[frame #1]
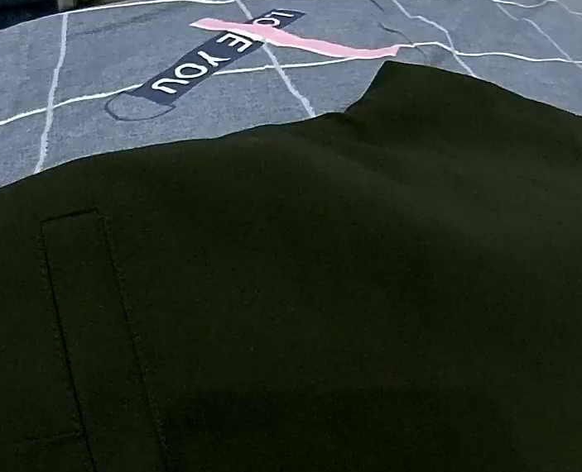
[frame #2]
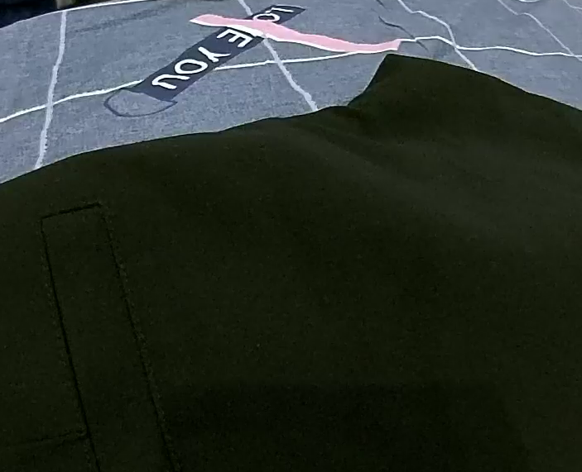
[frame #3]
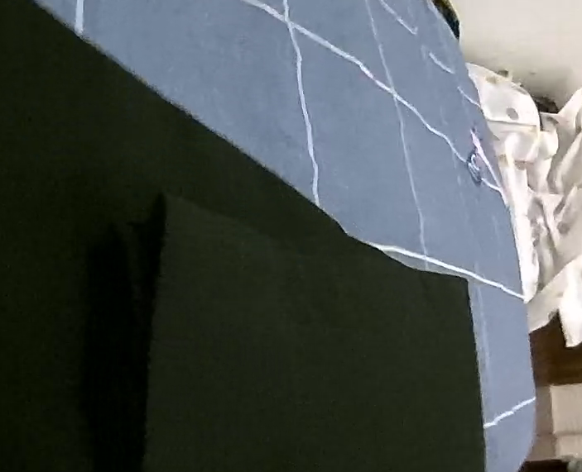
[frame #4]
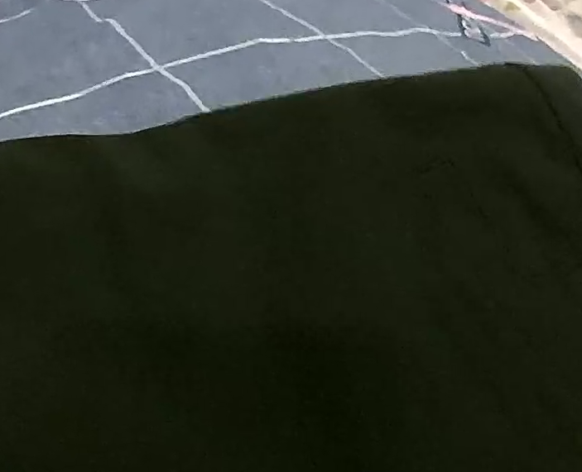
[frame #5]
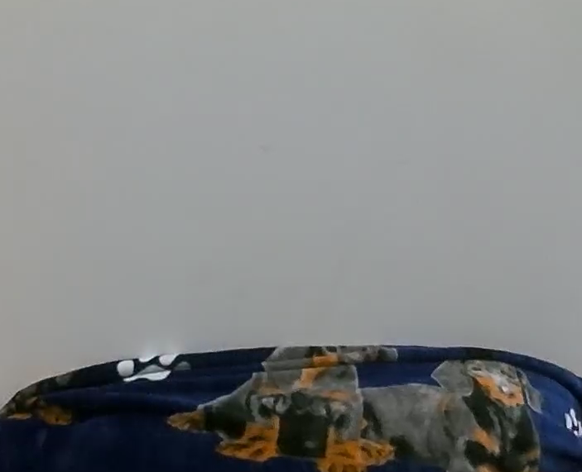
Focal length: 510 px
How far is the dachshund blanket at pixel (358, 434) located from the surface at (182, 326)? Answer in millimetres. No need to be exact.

255 millimetres

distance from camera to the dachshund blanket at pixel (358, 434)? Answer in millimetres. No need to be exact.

494 millimetres

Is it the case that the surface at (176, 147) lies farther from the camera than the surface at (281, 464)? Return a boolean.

True

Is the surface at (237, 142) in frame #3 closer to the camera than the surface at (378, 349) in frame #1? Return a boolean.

False

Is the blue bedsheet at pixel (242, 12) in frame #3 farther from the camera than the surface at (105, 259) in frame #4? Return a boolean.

True

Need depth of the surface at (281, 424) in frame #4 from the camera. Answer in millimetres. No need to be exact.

114 millimetres

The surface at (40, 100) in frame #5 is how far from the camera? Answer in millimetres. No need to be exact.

567 millimetres

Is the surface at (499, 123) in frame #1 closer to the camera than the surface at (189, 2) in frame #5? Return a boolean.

True

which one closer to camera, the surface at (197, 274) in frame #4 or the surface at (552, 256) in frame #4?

The surface at (197, 274) in frame #4

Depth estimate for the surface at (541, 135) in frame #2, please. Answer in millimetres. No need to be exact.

209 millimetres

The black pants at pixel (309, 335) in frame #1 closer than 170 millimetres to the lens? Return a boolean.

True

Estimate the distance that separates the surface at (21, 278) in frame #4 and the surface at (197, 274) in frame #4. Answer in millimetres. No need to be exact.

48 millimetres

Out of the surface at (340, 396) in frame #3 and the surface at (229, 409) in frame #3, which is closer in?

The surface at (229, 409) in frame #3

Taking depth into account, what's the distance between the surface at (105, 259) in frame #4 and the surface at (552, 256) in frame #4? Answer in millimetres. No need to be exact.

149 millimetres

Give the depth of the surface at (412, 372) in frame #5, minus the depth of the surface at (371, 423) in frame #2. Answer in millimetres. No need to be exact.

484 millimetres

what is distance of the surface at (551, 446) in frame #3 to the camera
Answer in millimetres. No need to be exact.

3231 millimetres

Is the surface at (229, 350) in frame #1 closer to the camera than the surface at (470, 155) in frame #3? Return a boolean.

True

